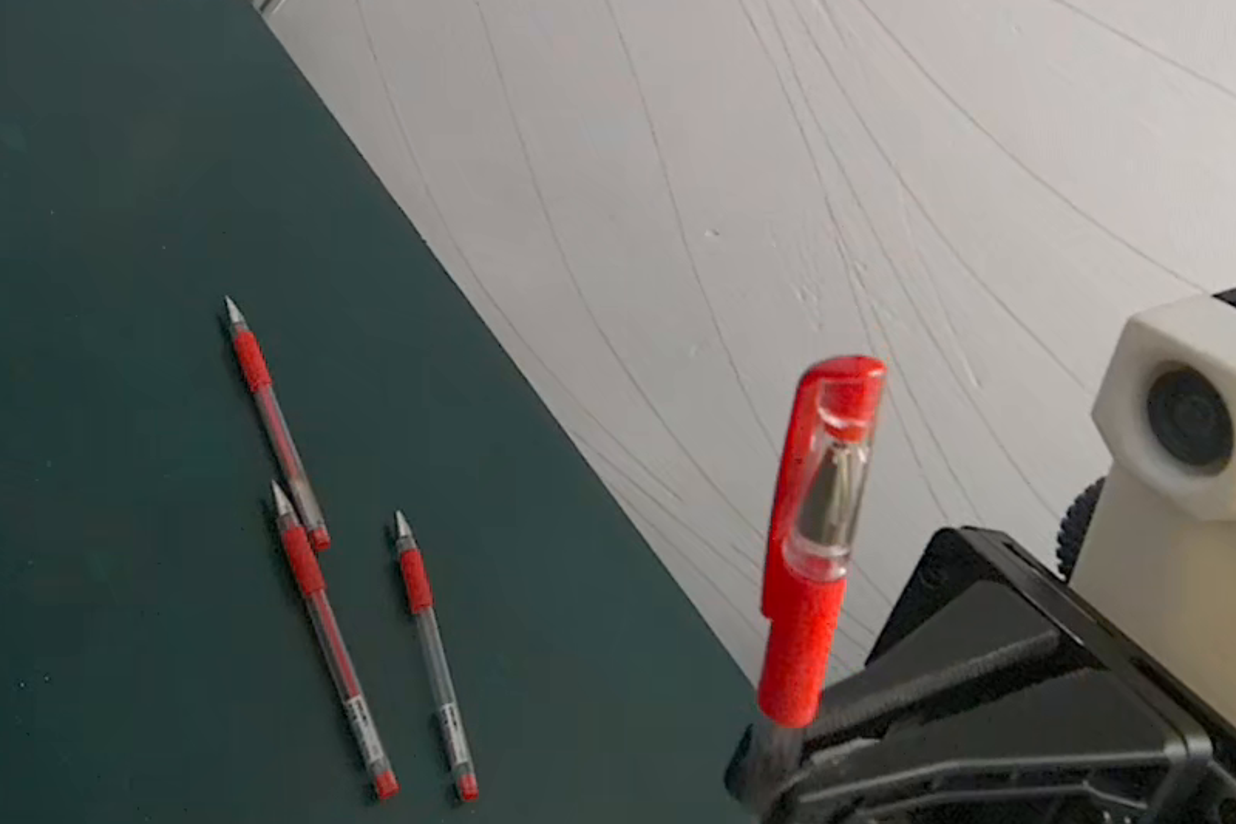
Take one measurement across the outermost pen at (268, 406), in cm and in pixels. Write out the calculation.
Actual size ≈ 13.0 cm
Opposite edges: (227, 300), (324, 547)
Size in the image = √((324 − 227)² + (547 − 300)²) = 265 px
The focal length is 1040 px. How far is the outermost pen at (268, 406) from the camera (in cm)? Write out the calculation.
Distance from the camera = focal length × actual size ÷ size in the image = 1040 × 13.0 ÷ 265 = 51.0 cm
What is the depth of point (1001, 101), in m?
0.63
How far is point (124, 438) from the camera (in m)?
0.42
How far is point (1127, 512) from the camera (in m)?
0.23
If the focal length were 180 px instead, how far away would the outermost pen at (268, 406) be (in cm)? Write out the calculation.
Distance from the camera = focal length × actual size ÷ size in the image = 180 × 13.0 ÷ 265 = 8.8 cm
